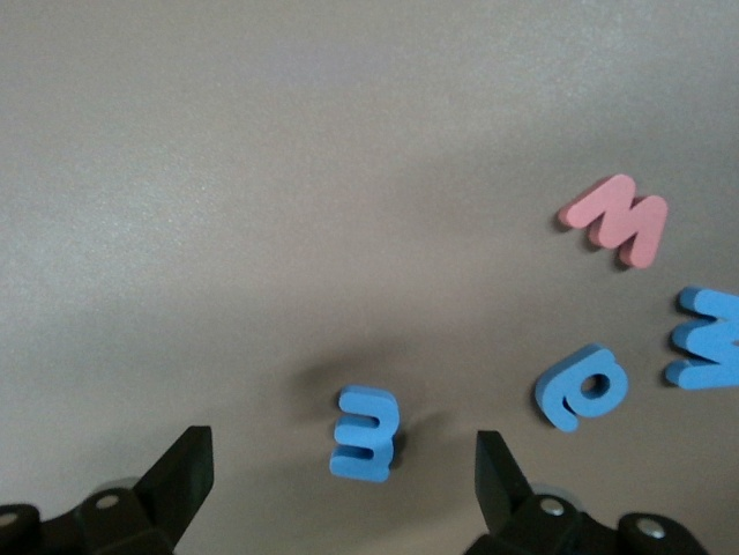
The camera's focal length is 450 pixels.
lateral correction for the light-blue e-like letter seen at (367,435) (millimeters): 8 right
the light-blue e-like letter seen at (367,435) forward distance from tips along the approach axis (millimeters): 11
